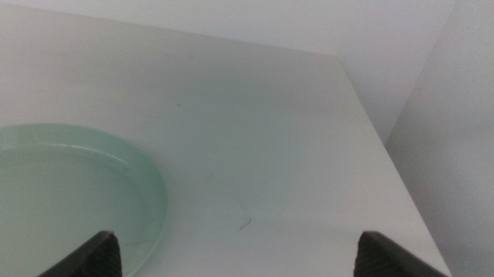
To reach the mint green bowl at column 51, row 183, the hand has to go left.
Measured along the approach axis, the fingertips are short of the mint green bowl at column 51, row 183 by 17.7 centimeters.
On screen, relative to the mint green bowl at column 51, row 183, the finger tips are lower.
